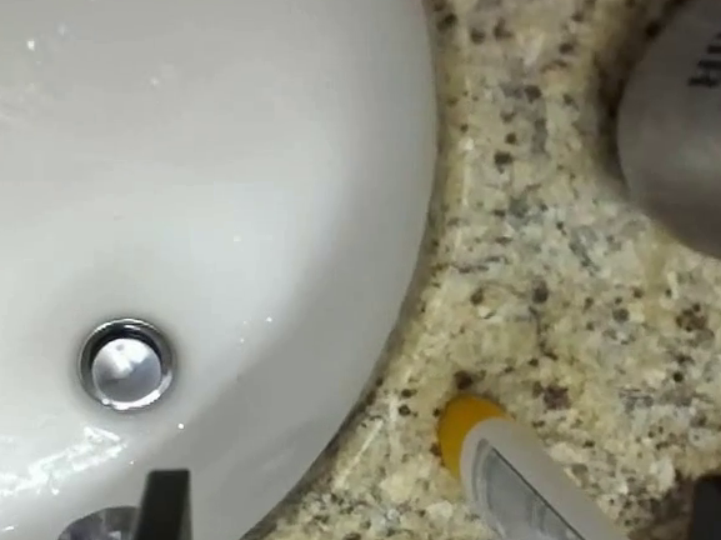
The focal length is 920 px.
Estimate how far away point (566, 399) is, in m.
0.367
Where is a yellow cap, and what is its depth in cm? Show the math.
Pixel: (470, 408)
Endpoints: (441, 457), (484, 399)
Size in pixels = sqrt((484 - 441)**2 + (457 - 399)**2) = 72 px
Real size ~ 2.8 cm
Depth = focal length * real size / size in pixels = 920 * 2.8 / 72 = 35.8 cm
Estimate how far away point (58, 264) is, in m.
0.322
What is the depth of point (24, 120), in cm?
29.7
